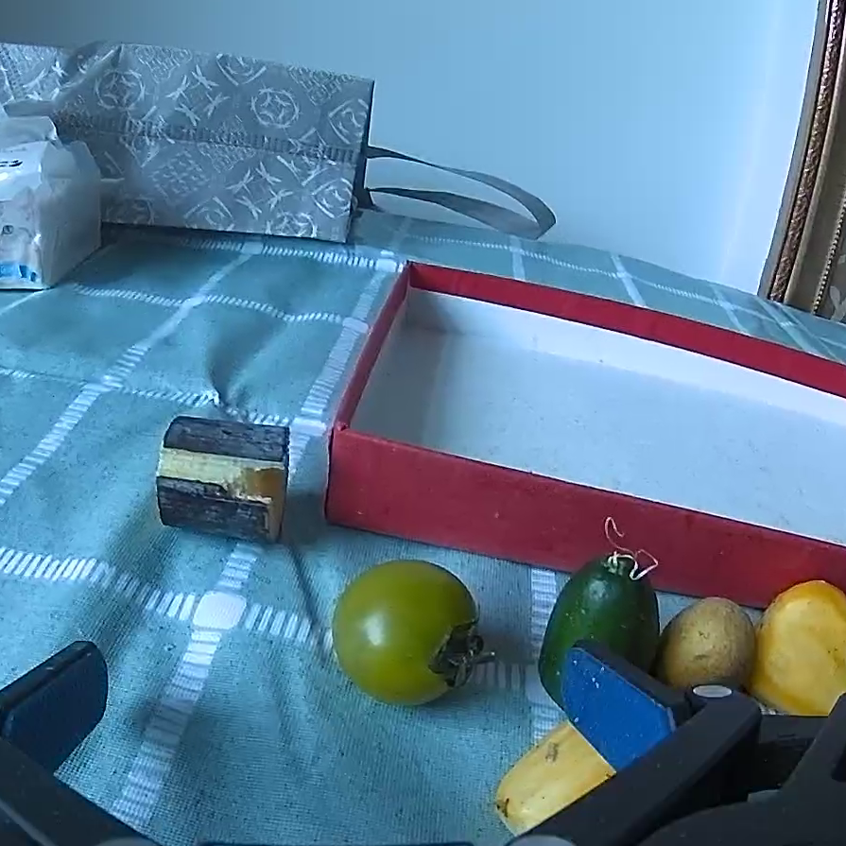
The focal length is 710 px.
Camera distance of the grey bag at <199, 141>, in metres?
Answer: 0.44 metres.
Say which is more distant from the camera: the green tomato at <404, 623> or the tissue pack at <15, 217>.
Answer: The tissue pack.
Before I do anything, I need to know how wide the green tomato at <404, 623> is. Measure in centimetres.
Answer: 3 centimetres.
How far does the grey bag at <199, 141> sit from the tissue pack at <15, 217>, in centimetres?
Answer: 16 centimetres.
